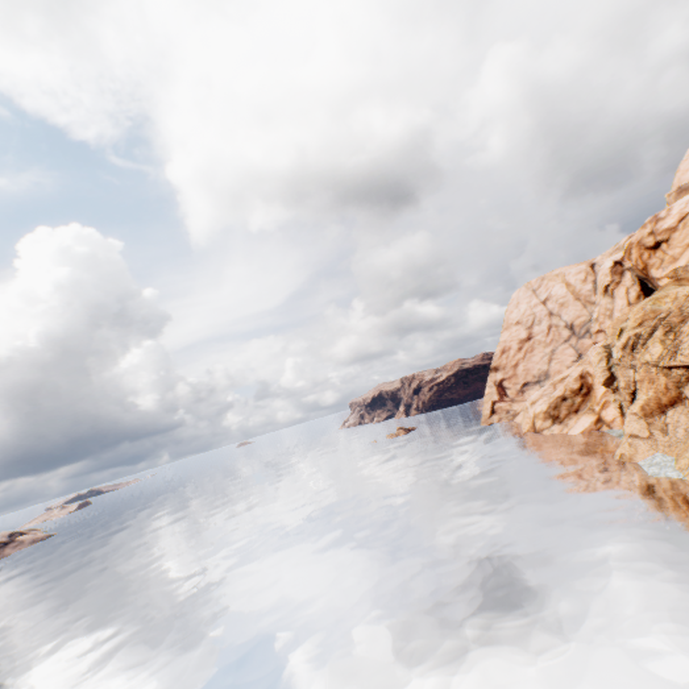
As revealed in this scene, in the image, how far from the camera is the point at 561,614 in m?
21.5

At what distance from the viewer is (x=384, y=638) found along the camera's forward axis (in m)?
23.7

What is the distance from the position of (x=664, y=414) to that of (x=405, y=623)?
32.9m

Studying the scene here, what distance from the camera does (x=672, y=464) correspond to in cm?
3668

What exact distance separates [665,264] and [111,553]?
94.8m

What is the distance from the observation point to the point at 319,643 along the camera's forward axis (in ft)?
81.9

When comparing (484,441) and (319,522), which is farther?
(484,441)

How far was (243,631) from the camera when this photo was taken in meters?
29.1

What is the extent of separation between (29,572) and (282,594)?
6892cm

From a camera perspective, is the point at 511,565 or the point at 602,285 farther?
the point at 602,285

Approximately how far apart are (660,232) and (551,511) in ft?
147

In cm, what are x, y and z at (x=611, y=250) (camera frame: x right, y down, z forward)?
(4923, -1684, 8024)

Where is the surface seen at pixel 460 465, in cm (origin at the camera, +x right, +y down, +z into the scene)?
(1645, 1759, 5987)

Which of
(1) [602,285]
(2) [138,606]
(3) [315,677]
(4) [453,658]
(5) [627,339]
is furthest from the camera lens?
(1) [602,285]

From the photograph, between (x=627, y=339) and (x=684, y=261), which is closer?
(x=627, y=339)

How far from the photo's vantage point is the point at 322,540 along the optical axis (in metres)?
44.2

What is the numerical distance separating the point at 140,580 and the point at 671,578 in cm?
5215

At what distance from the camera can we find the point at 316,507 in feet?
195

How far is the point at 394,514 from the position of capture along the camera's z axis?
151ft

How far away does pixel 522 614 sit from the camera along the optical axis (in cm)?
2238

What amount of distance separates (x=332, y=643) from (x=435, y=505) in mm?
23229

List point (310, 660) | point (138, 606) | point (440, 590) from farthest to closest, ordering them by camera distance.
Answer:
point (138, 606) → point (440, 590) → point (310, 660)

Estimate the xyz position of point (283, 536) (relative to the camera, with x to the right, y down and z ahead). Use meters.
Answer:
(-7.41, 23.50, 49.73)
